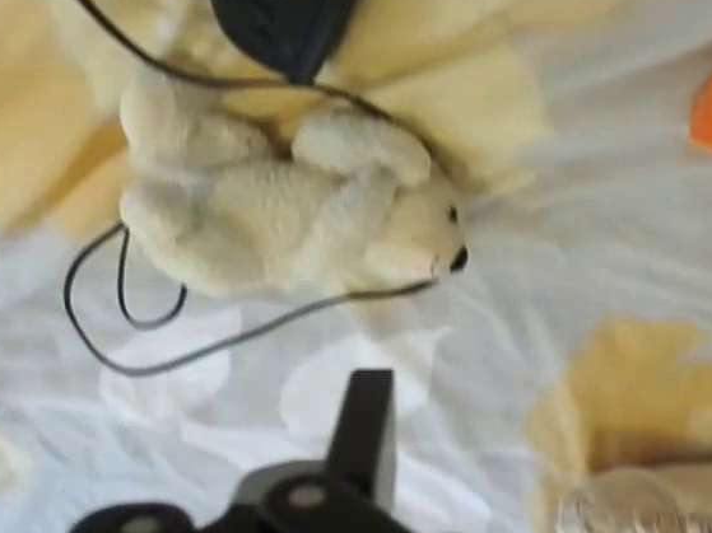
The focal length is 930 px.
### Where along the depth axis is the cream teddy bear near [288, 205], counting from the camera? Reply in plain English.
Somewhere near 49.8 cm.

### Distance from camera to the spot at pixel [136, 342] minus distance to the spot at pixel [37, 52]: what is it? Reply in plain English.
Approximately 18.0 cm.

### What distance is the spot at pixel [26, 178] from the camera at? Reply in plain English.
Close to 58.2 cm.

### Depth of the spot at pixel [40, 382] from the viewer? Reply in plain English.
Approximately 75.8 cm.

### Distance to the spot at pixel [419, 297] exceeds distance to the spot at pixel [296, 508] by how much? Reply in plain English.
I'd say 48.1 cm.

### Give the depth of the spot at pixel [655, 468] relative to the camera. Reply in plain English.
Looks like 64.8 cm.

